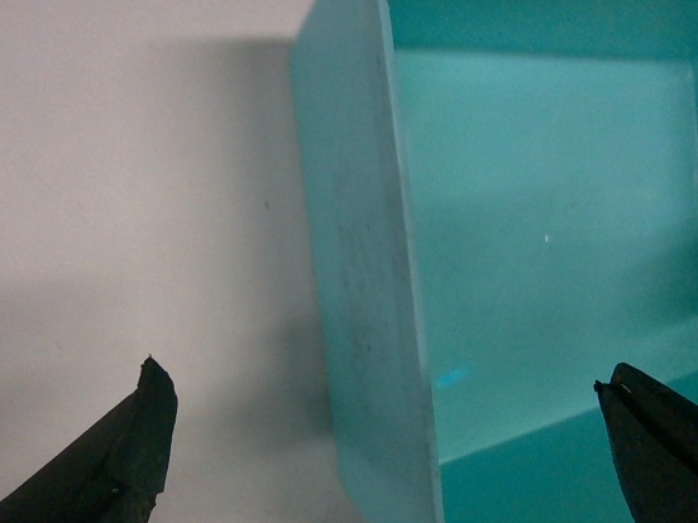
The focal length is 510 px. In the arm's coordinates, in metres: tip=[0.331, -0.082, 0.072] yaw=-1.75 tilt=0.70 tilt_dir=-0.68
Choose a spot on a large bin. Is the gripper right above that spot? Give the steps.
Large bin: at (520, 125)
Spot straight below the gripper: (256, 350)
Error right in the image ≈ 0.146 m
Error up in the image ≈ 0.116 m
Image right, in the arm's axes = (cos(yaw), sin(yaw)) = (cos(-1.75), sin(-1.75)) = (-0.178, -0.984)
Image up, in the arm's axes = (-sin(yaw), cos(yaw)) = (0.984, -0.178)
Move = error right × image right + error up × image up = 0.146 × (-0.178, -0.984) + 0.116 × (0.984, -0.178) = (0.088, -0.164) m
Goal = tip + move = (0.331, -0.082) + (0.088, -0.164) = (0.419, -0.246) m
Length of the move = √(0.088² + (-0.164)²) = 0.186 m
Lined up (within 0.02 m)? 0.186 ≥ 0.02, so no
